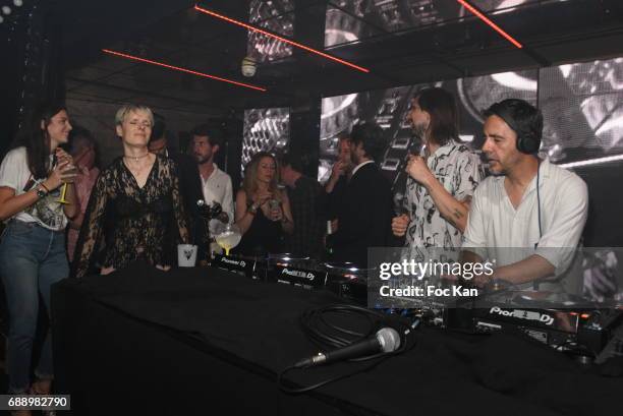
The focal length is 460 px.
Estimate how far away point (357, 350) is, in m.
0.83
